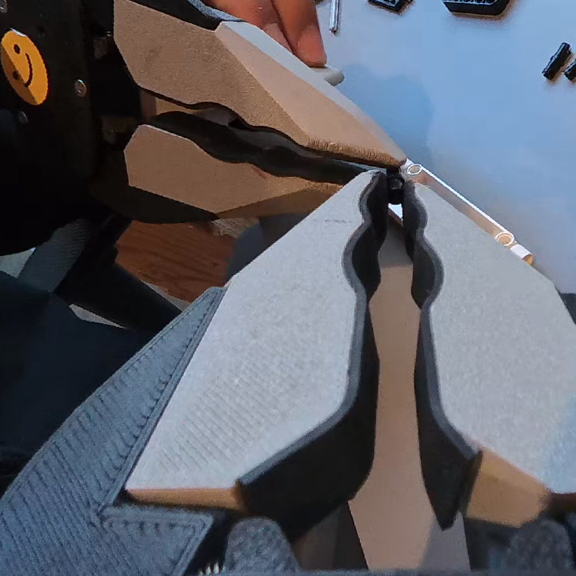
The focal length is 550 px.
[request] I need to know if the spot at x=13, y=80 is closer than 38 cm to the camera. Reply YES or NO.
[reply] YES
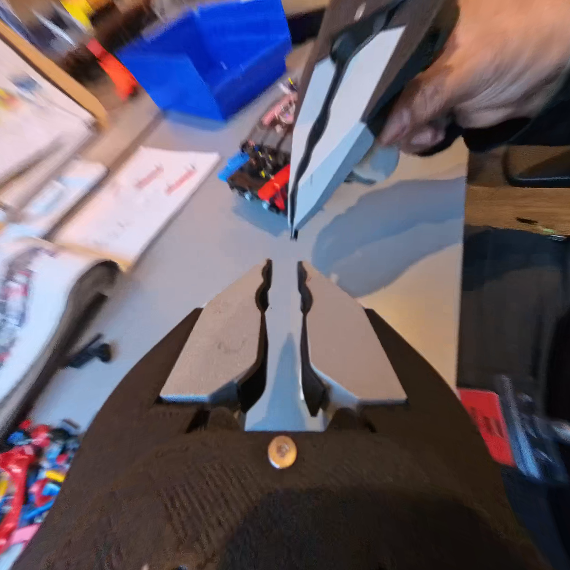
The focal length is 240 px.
[request] I need to know if the blue bin seen at x=213, y=58 is closer than 90 cm to the camera. Reply YES or NO.
[reply] YES
